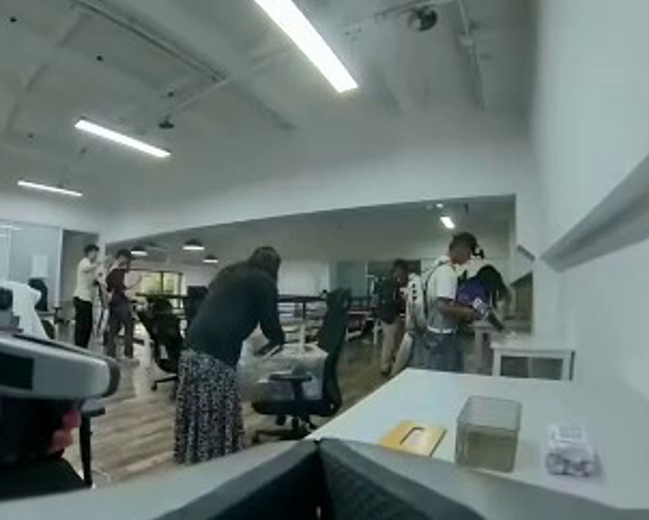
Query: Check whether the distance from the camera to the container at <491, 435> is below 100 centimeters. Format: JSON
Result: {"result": true}
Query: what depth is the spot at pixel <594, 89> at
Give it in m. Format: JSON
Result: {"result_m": 0.949}
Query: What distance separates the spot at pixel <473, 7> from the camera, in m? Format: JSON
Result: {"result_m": 1.906}
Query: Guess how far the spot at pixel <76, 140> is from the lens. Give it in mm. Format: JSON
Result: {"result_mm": 4874}
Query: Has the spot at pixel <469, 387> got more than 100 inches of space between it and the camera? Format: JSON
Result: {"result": false}
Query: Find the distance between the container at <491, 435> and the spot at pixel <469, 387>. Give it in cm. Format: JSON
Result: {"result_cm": 66.9}
